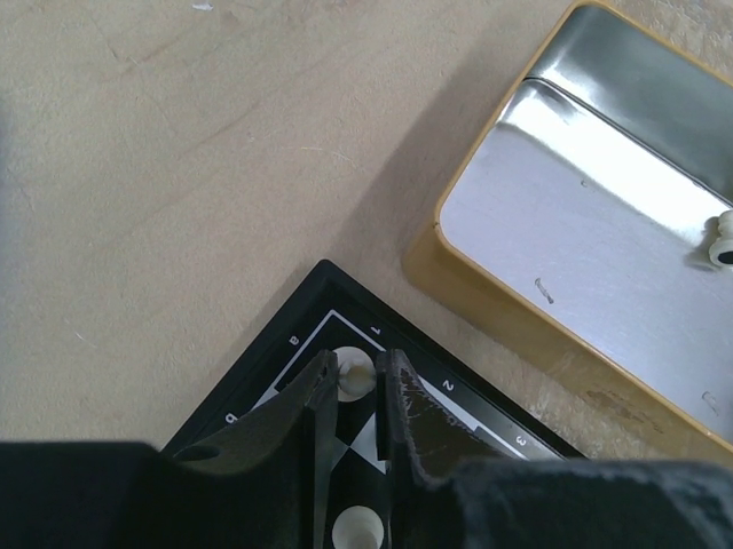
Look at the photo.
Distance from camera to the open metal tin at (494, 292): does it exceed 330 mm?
Nope

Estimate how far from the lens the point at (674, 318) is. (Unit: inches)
About 7.8 in

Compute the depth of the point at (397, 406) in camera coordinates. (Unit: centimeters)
About 9.8 cm

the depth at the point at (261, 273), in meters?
About 0.188 m

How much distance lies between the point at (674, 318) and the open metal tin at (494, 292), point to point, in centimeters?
About 10.4 cm

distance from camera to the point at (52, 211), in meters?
About 0.186 m

